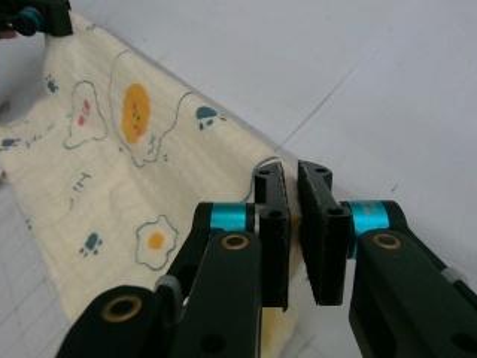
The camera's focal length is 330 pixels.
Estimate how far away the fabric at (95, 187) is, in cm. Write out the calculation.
Physical span ≈ 13.8 cm
Edge pixels: (43, 256), (176, 81)
Span in pixels = √((176 - 43)² + (256 - 81)²) = 220 px
Distance from the camera = focal length · physical span / span in pixels = 330 · 13.8 / 220 = 20.7 cm
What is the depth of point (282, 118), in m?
0.18
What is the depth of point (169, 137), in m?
0.19
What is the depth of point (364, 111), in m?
0.16
